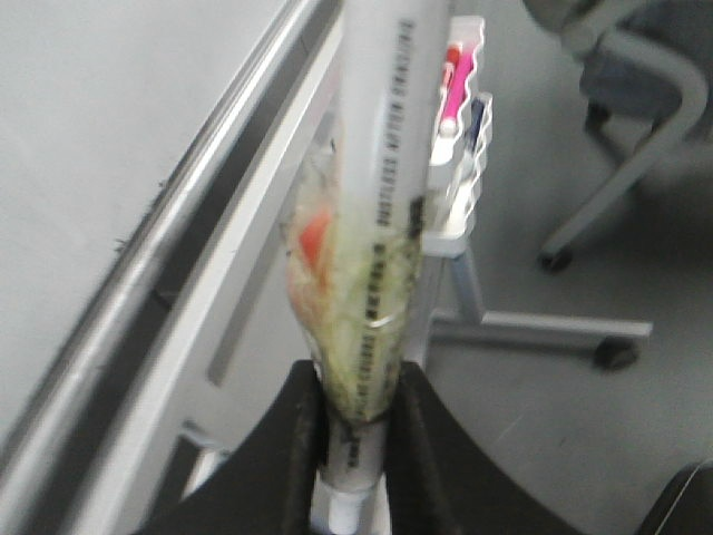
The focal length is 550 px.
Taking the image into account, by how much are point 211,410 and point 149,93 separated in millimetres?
137

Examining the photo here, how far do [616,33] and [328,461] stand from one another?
0.781 m

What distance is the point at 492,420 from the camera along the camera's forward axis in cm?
103.6

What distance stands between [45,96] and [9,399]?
92 millimetres

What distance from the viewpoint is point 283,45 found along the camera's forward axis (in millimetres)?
321

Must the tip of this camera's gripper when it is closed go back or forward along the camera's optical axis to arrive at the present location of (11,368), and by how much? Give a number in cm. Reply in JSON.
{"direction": "forward", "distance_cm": 4.6}

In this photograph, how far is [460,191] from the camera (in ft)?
1.729

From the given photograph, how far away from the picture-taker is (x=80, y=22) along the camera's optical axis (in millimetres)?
185

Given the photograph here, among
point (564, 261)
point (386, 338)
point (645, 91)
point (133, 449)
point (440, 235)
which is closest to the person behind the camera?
point (386, 338)

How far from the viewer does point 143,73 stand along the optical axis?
212mm

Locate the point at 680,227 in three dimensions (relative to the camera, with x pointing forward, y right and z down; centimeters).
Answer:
(117.4, 68.3, -3.7)

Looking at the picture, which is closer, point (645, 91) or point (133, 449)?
point (133, 449)

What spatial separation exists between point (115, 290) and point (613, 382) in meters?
1.013

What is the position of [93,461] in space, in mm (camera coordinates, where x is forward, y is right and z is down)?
(191, -91, 75)

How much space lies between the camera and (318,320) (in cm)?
8.7

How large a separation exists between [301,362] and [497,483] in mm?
48

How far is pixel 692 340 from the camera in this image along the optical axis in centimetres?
101.4

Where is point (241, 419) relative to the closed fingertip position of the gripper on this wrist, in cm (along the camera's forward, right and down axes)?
(15.3, -5.6, 5.2)

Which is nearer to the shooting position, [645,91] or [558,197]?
[645,91]

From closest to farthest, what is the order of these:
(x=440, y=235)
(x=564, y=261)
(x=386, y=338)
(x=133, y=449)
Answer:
1. (x=386, y=338)
2. (x=133, y=449)
3. (x=440, y=235)
4. (x=564, y=261)

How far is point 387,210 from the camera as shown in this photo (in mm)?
74

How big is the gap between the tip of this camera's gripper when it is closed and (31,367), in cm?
11.2

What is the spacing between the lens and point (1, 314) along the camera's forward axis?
16.0 centimetres

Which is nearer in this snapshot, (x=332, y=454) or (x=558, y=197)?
(x=332, y=454)

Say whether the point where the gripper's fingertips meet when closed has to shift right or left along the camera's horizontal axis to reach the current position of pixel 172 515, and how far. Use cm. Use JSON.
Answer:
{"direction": "left", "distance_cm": 2.1}

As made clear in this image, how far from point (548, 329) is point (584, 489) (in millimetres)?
281

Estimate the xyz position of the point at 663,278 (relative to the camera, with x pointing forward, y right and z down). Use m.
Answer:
(1.107, 0.611, 0.065)
